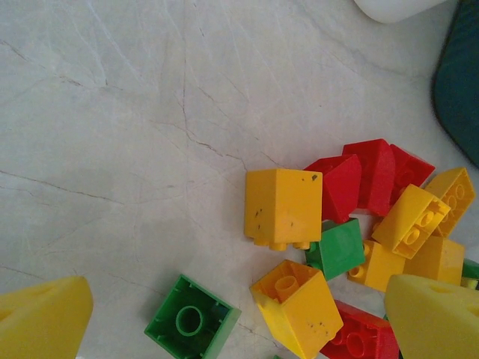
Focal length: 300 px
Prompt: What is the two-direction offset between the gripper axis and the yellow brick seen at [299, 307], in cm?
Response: 3.3 cm right, 5.4 cm down

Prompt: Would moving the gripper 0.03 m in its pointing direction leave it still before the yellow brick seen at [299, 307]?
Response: Yes

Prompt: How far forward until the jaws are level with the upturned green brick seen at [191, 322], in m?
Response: 0.032 m

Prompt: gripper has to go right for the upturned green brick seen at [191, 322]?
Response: No

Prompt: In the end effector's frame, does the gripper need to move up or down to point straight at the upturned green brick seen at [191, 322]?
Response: Down

